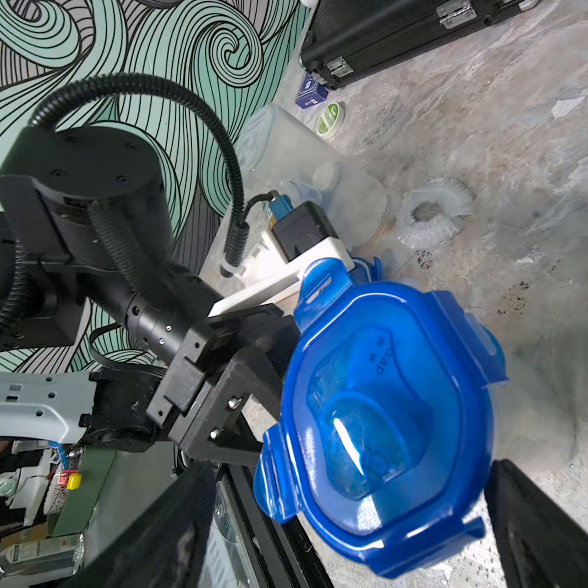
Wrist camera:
Give the distance from the end effector fingertips to the blue lid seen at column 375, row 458.
12 millimetres
